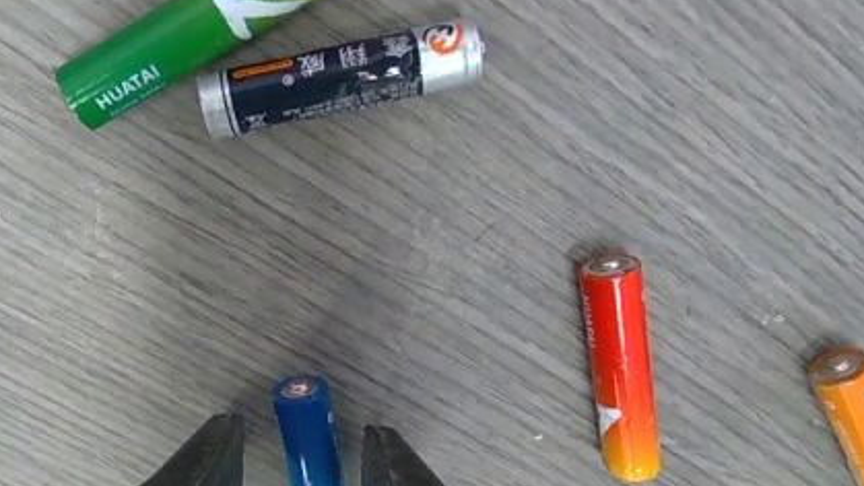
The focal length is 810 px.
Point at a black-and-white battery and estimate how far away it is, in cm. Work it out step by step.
Pixel: (438, 58)
Edge pixels: (201, 108), (483, 47)
Apparent size = sqrt((483 - 201)**2 + (108 - 47)**2) = 289 px
Actual size ~ 4.2 cm
Depth = focal length * actual size / apparent size = 810 * 4.2 / 289 = 11.8 cm
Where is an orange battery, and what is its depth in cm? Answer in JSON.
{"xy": [844, 377], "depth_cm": 14.5}
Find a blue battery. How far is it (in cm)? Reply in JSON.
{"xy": [304, 410], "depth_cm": 14.2}
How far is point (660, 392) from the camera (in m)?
0.153
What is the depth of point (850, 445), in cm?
15.2
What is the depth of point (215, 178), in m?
0.132
